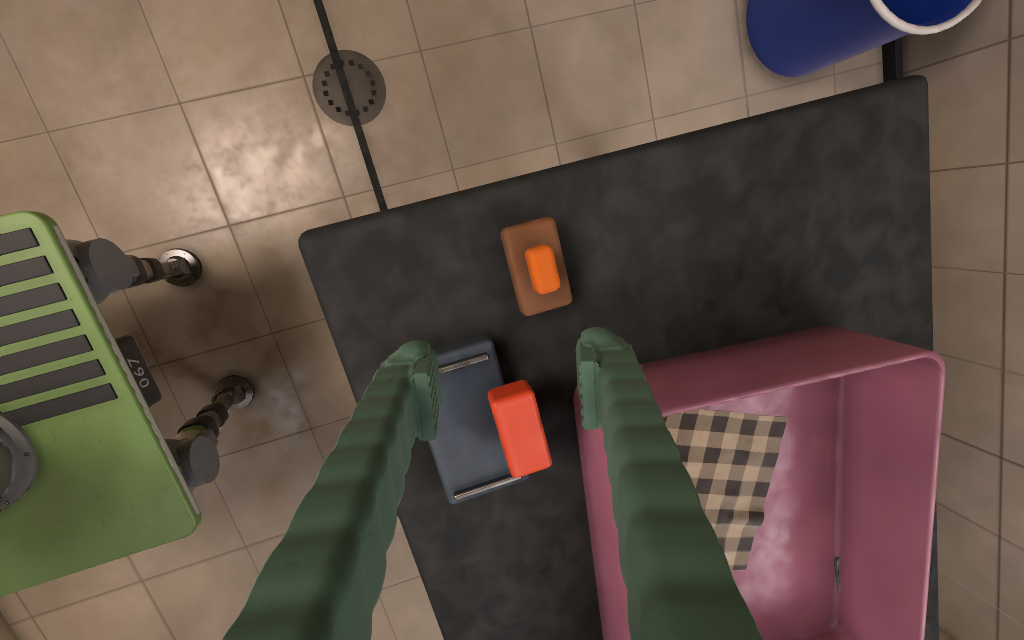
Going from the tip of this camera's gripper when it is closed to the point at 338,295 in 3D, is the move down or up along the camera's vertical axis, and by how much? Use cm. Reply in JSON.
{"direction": "up", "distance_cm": 5.5}

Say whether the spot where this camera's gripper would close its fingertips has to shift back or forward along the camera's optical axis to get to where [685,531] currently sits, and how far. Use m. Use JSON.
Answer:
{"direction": "back", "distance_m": 0.142}

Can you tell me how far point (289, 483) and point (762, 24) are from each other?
73.54 inches

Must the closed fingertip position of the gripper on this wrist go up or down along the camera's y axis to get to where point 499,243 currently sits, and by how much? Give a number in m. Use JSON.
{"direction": "up", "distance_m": 0.113}

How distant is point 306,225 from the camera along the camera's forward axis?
47.20 inches

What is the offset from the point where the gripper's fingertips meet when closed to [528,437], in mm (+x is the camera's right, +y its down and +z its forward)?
(19, 90, 221)

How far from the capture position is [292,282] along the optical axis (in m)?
1.222

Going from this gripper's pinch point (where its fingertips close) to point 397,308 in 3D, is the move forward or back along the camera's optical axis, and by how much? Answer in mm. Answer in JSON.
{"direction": "forward", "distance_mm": 263}

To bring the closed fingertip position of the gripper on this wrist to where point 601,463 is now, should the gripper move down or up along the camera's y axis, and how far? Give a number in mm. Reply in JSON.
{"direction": "down", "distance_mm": 124}

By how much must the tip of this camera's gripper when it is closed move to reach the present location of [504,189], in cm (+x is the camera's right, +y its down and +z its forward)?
(-0.6, -17.1, 25.8)

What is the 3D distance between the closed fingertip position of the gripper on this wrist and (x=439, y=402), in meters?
0.038

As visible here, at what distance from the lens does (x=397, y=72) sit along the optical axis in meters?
1.162

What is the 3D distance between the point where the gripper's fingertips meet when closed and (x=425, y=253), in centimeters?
29.0

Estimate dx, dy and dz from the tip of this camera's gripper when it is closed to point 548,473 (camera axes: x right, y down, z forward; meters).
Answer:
(0.048, 0.166, 0.338)

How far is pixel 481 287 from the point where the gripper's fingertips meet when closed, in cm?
28.4

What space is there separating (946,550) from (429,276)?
227.1cm

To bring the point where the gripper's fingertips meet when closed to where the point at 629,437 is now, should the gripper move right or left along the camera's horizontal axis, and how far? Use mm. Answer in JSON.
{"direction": "right", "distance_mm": 36}

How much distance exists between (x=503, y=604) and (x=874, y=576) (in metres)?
0.507

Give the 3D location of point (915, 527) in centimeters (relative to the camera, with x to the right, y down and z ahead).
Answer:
(48.6, 25.0, 54.1)

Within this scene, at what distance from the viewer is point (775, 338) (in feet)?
1.875
